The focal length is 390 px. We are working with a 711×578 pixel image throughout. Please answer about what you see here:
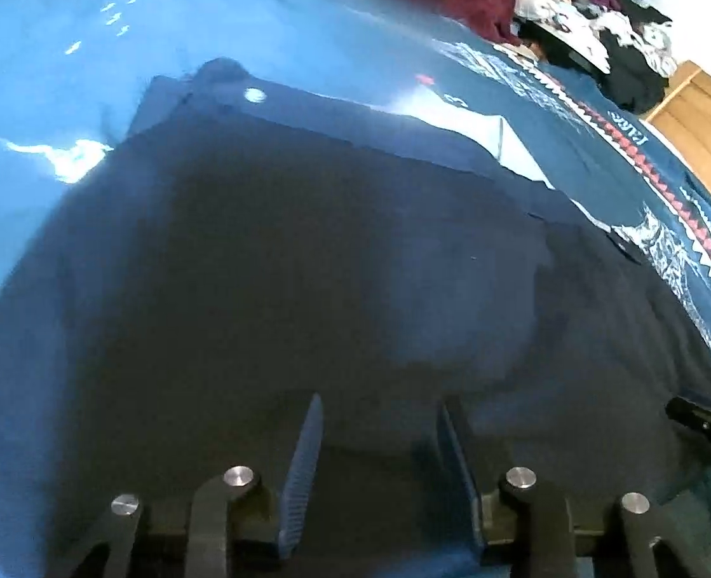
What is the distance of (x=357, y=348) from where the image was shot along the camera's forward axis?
0.504 feet

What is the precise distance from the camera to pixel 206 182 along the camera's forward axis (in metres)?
0.180

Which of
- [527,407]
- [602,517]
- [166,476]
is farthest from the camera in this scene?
[527,407]

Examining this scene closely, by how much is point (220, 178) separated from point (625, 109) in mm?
1579

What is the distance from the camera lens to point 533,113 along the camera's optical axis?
1.847 ft

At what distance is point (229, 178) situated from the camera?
0.613ft

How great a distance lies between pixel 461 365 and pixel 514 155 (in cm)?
28.5

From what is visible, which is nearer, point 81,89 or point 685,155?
point 81,89

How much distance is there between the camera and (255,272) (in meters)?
0.159

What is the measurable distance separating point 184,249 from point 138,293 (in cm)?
2.9

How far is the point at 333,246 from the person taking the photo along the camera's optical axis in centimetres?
18.3

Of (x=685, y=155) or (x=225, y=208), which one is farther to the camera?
(x=685, y=155)

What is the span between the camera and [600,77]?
1099 millimetres

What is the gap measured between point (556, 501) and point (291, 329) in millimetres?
111

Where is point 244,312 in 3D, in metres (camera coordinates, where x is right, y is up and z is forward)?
(-0.042, -0.009, 0.146)

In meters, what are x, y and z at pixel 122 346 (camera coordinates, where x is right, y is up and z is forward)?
(-0.081, -0.019, 0.118)

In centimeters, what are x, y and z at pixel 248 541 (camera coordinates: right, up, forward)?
(-2.1, -4.7, 6.0)

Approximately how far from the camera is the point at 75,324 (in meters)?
0.114

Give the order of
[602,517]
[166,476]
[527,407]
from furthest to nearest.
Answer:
1. [527,407]
2. [166,476]
3. [602,517]

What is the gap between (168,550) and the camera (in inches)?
2.37

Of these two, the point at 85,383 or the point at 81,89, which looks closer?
the point at 85,383

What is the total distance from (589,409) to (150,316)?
0.212 metres

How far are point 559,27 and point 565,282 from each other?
4.894 feet
